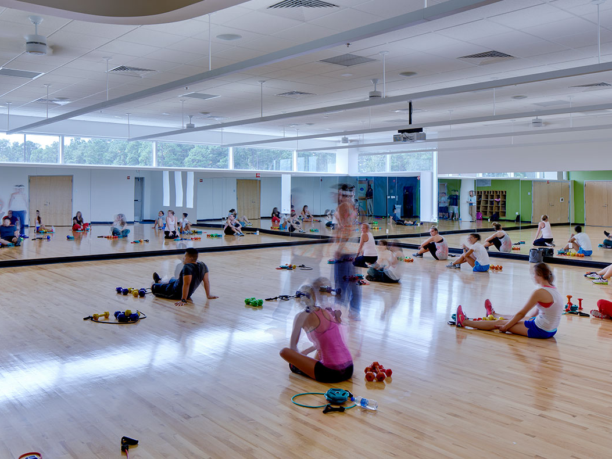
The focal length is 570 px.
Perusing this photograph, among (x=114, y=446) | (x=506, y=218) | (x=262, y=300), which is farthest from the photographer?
(x=506, y=218)

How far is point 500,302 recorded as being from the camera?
26.5ft

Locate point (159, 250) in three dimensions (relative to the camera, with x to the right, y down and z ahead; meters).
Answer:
(-3.57, 0.50, 13.70)

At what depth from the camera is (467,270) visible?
11.6 metres

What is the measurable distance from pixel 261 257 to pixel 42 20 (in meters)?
7.75

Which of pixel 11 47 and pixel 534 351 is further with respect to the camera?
pixel 11 47

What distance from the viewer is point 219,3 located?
3.84 metres

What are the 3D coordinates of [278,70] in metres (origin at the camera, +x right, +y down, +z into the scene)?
(-0.46, -2.63, 9.37)

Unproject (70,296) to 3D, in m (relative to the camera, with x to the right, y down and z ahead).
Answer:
(-3.39, 0.97, 8.05)

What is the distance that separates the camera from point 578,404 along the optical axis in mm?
4175

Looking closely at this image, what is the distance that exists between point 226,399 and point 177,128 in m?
14.8

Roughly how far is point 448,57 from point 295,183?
11.7 metres

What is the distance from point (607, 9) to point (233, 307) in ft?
18.4

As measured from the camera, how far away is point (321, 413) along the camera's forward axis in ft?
12.9

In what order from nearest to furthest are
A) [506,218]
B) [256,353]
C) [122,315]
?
[256,353] < [122,315] < [506,218]

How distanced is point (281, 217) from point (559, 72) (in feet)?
45.1

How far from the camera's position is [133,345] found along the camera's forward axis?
561 cm

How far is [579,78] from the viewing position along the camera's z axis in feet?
32.4

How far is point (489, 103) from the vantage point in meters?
13.0

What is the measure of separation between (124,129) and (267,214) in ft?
18.1

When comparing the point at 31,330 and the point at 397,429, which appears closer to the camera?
the point at 397,429

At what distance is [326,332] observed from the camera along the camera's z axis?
4.37m

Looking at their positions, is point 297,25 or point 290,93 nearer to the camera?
point 297,25
